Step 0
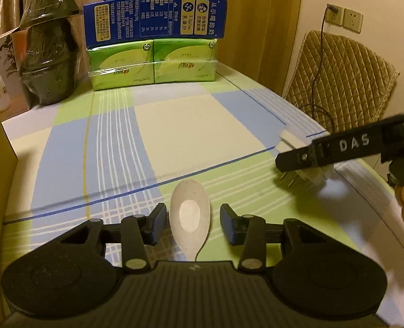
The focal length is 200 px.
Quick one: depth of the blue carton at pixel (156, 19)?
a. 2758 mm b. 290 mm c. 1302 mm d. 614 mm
b. 290 mm
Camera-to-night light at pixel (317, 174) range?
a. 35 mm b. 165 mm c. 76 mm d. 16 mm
b. 165 mm
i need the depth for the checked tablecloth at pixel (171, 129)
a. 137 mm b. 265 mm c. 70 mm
b. 265 mm
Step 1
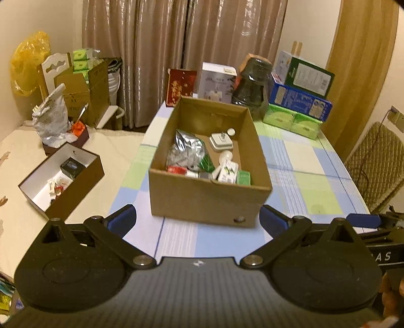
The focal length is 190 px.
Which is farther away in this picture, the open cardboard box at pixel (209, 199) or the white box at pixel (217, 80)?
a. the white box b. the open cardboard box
a. the white box
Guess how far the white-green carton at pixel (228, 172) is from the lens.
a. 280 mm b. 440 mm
b. 440 mm
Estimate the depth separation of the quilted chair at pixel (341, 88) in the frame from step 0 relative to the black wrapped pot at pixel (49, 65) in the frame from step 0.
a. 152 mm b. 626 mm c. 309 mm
c. 309 mm
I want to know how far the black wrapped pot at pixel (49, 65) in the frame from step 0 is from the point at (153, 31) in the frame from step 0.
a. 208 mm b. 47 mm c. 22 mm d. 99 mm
a. 208 mm
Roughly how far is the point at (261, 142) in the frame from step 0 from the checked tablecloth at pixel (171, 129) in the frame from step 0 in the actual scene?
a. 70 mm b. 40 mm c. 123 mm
c. 123 mm
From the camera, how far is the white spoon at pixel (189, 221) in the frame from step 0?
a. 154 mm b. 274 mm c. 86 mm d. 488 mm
a. 154 mm
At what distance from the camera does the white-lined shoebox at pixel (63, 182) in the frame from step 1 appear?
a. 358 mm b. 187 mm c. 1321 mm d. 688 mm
d. 688 mm
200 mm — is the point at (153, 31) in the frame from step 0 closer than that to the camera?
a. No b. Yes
a. No
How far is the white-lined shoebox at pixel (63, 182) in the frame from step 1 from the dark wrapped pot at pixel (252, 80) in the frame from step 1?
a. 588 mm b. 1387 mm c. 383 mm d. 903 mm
d. 903 mm
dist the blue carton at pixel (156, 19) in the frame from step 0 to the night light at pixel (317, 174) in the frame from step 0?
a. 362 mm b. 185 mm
a. 362 mm
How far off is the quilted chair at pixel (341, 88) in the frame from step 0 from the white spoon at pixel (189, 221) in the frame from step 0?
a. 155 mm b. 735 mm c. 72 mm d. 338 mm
b. 735 mm
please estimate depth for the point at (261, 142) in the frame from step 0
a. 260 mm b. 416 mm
a. 260 mm
